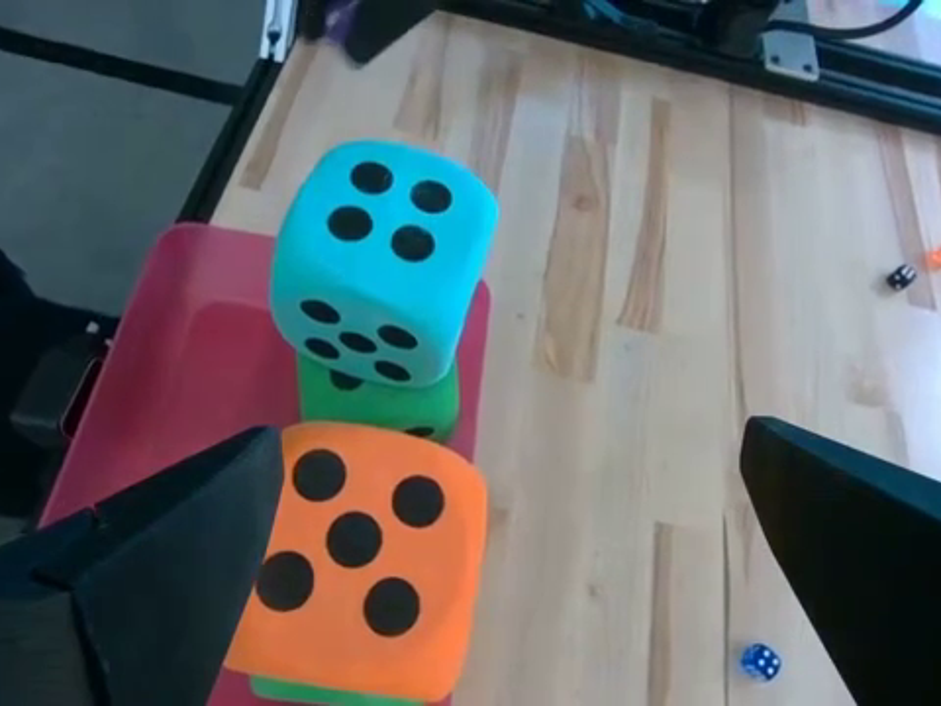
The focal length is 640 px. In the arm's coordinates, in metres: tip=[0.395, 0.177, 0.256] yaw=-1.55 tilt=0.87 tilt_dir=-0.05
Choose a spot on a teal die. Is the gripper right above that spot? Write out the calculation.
Teal die: pixel (389, 224)
Going straight down, the gripper lands at: (473, 569)
Offset right in the picture ≈ -0.034 m
Offset up in the picture ≈ 0.128 m
Picture right, in the arm's axes = (cos(yaw), sin(yaw)) = (cos(-1.55), sin(-1.55)) = (0.021, -1.000)
Picture up, in the arm's axes = (-sin(yaw), cos(yaw)) = (1.000, 0.021)
Move = offset right × picture right + offset up × picture up = -0.034 × (0.021, -1.000) + 0.128 × (1.000, 0.021) = (0.127, 0.037) m
Goal = tip + move = (0.395, 0.177) + (0.127, 0.037) = (0.522, 0.214) m
Length of the move = √(0.127² + 0.037²) = 0.132 m
Lined up (within 0.02 m)? 0.132 ≥ 0.02, so no
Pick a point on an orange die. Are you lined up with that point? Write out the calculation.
Orange die: pixel (359, 610)
Going straight down, the gripper lands at: (473, 569)
Offset right in the picture ≈ -0.034 m
Offset up in the picture ≈ -0.013 m
Picture right, in the arm's axes = (cos(yaw), sin(yaw)) = (cos(-1.55), sin(-1.55)) = (0.021, -1.000)
Picture up, in the arm's axes = (-sin(yaw), cos(yaw)) = (1.000, 0.021)
Move = offset right × picture right + offset up × picture up = -0.034 × (0.021, -1.000) + (-0.013) × (1.000, 0.021) = (-0.014, 0.034) m
Goal = tip + move = (0.395, 0.177) + (-0.014, 0.034) = (0.381, 0.211) m
Length of the move = √((-0.014)² + 0.034²) = 0.037 m
Lined up (within 0.02 m)? 0.037 ≥ 0.02, so no
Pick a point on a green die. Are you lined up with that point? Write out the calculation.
Green die: pixel (416, 410)
Going straight down, the gripper lands at: (473, 569)
Offset right in the picture ≈ -0.020 m
Offset up in the picture ≈ 0.087 m
Picture right, in the arm's axes = (cos(yaw), sin(yaw)) = (cos(-1.55), sin(-1.55)) = (0.021, -1.000)
Picture up, in the arm's axes = (-sin(yaw), cos(yaw)) = (1.000, 0.021)
Move = offset right × picture right + offset up × picture up = -0.020 × (0.021, -1.000) + 0.087 × (1.000, 0.021) = (0.087, 0.022) m
Goal = tip + move = (0.395, 0.177) + (0.087, 0.022) = (0.482, 0.199) m
Length of the move = √(0.087² + 0.022²) = 0.090 m
Lined up (within 0.02 m)? 0.090 ≥ 0.02, so no
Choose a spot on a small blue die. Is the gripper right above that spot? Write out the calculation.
Small blue die: pixel (759, 659)
Going straight down, the gripper lands at: (473, 569)
Offset right in the picture ≈ 0.172 m
Offset up in the picture ≈ -0.017 m
Picture right, in the arm's axes = (cos(yaw), sin(yaw)) = (cos(-1.55), sin(-1.55)) = (0.021, -1.000)
Picture up, in the arm's axes = (-sin(yaw), cos(yaw)) = (1.000, 0.021)
Move = offset right × picture right + offset up × picture up = 0.172 × (0.021, -1.000) + (-0.017) × (1.000, 0.021) = (-0.013, -0.172) m
Goal = tip + move = (0.395, 0.177) + (-0.013, -0.172) = (0.382, 0.005) m
Length of the move = √((-0.013)² + (-0.172)²) = 0.172 m
Lined up (within 0.02 m)? 0.172 ≥ 0.02, so no
